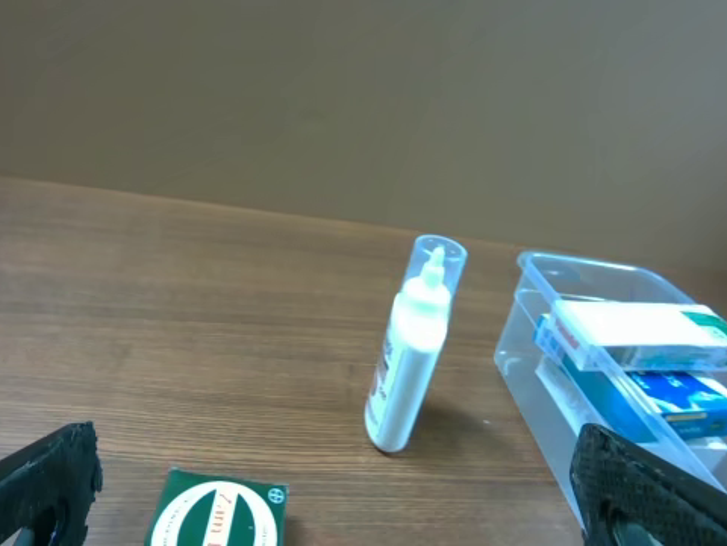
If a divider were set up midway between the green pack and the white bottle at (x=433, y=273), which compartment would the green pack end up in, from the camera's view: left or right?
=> left
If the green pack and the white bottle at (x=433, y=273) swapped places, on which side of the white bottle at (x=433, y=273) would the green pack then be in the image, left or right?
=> right
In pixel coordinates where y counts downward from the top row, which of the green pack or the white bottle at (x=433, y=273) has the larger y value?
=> the green pack
